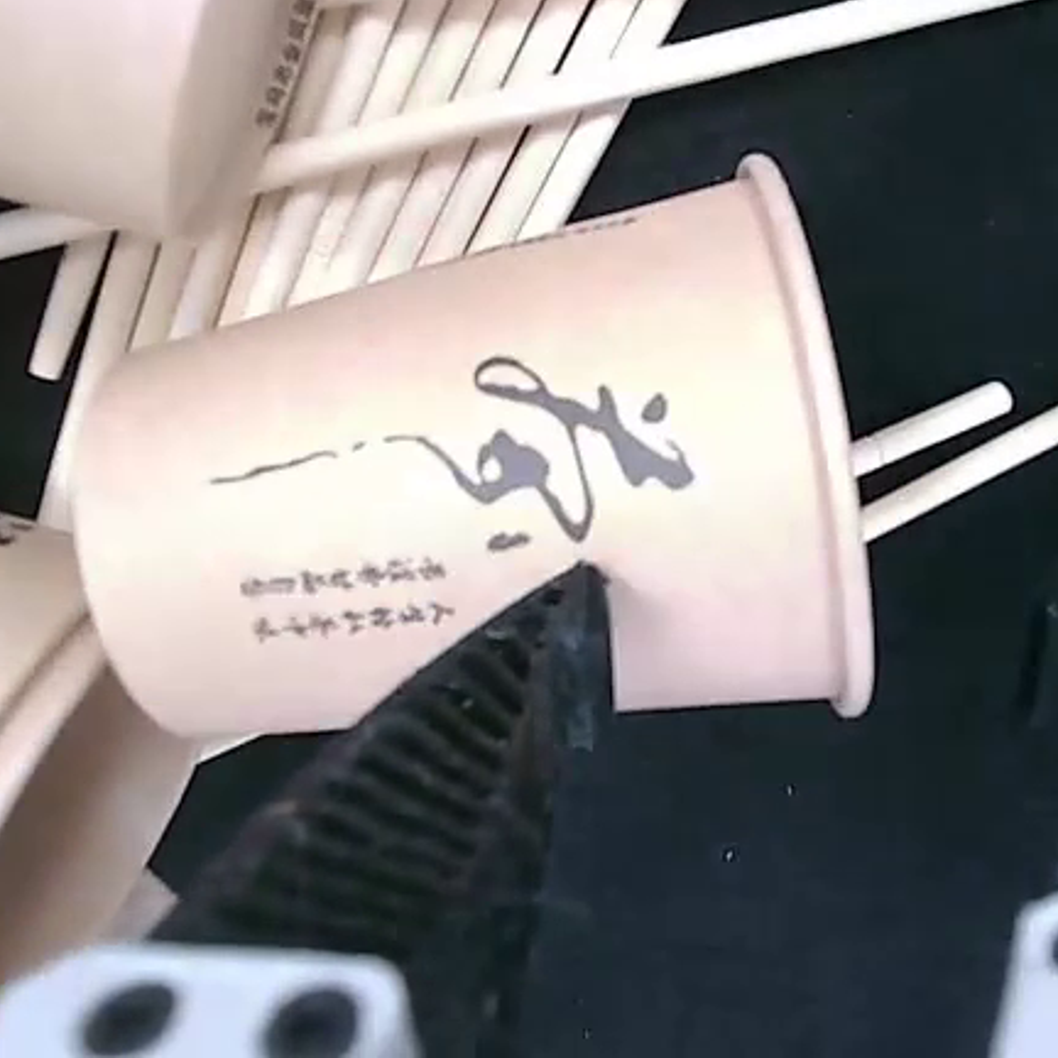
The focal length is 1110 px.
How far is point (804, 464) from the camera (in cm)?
12.8
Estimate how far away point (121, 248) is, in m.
0.169
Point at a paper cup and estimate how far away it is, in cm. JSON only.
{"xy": [322, 488], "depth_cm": 13.7}
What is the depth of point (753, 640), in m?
0.140
